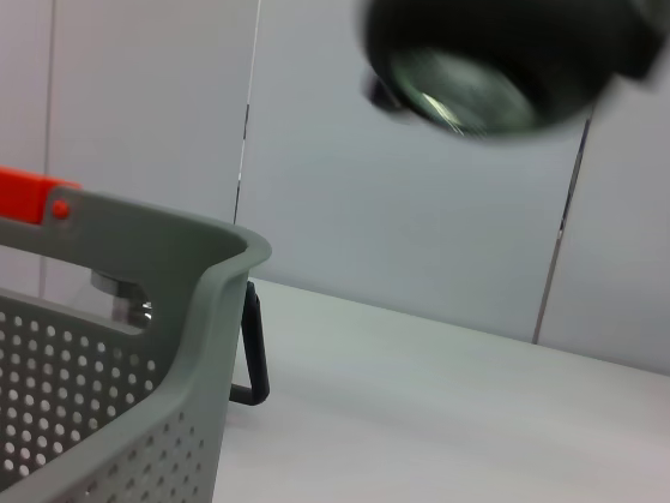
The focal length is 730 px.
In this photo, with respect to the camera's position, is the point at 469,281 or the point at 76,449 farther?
the point at 469,281

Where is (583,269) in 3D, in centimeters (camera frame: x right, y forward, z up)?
(27.1, 80.7, -2.0)

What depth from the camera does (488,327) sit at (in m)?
0.849

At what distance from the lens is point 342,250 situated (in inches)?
34.84

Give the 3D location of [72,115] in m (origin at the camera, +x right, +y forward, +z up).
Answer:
(-0.198, 0.555, 0.102)

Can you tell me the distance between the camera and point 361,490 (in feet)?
1.578

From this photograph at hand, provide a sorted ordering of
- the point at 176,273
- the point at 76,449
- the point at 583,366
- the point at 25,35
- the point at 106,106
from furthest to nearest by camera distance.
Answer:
1. the point at 583,366
2. the point at 106,106
3. the point at 25,35
4. the point at 176,273
5. the point at 76,449

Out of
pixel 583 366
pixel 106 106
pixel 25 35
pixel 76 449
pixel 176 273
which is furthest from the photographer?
pixel 583 366

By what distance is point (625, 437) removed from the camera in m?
0.622

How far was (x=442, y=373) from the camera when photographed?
0.696 meters

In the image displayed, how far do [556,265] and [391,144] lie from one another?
0.229m

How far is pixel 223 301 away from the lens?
253 millimetres

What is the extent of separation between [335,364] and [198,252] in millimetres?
375

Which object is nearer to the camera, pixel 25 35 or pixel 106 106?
pixel 25 35

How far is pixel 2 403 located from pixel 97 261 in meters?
0.099

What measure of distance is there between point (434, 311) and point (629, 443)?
11.63 inches

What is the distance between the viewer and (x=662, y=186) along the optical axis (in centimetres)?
77.0

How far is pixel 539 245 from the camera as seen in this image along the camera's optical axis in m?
0.815

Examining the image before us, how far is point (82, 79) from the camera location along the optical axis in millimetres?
558

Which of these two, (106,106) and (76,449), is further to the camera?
(106,106)

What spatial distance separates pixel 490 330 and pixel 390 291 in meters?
0.125

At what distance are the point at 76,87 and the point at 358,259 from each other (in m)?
0.419

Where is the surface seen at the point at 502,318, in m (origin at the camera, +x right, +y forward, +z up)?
(0.193, 0.843, -0.077)
